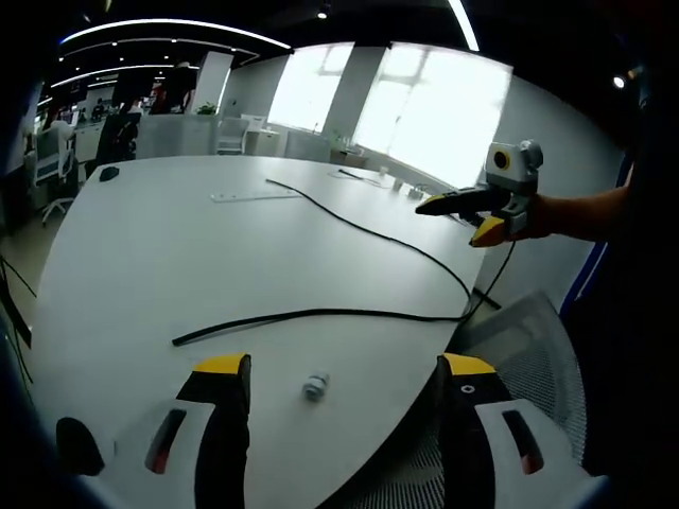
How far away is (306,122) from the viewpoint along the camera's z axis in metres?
3.485

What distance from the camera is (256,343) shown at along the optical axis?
23.4 cm

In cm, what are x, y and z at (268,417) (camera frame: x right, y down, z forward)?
(-7.1, 15.3, 16.5)

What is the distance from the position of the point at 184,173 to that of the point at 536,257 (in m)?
2.877

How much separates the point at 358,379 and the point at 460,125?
8.945 ft

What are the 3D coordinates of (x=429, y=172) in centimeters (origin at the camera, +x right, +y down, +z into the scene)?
(102.9, -101.5, 241.8)

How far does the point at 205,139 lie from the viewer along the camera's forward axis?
2.815ft

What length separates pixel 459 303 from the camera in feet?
1.502

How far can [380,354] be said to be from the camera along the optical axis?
27.9cm

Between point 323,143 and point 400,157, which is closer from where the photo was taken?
point 323,143

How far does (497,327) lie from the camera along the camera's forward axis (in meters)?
0.302

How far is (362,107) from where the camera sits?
2.724 meters

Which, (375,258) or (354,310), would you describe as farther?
(375,258)

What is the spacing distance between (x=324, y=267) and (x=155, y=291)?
0.291m

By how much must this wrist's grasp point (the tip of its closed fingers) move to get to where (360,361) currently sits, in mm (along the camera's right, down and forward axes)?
(18, 73, 146)

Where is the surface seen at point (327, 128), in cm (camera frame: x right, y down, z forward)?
(-25.6, -207.1, 320.6)

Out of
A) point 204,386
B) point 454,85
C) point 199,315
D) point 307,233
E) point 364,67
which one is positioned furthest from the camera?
point 364,67

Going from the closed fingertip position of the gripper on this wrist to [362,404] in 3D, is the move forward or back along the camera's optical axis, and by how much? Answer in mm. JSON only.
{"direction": "forward", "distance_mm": 92}

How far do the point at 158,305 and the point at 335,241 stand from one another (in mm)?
390

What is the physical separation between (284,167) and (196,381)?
3.705 feet

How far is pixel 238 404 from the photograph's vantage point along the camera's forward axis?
0.066 metres

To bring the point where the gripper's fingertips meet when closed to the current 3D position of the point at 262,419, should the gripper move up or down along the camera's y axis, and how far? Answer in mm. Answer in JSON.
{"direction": "down", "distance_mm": 94}

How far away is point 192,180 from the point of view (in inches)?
22.44

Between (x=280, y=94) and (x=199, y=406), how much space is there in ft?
17.414

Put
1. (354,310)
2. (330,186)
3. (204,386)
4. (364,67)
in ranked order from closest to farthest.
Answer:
(204,386), (354,310), (330,186), (364,67)

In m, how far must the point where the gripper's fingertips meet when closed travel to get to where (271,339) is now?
0.163

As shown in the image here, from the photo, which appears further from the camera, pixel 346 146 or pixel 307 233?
pixel 346 146
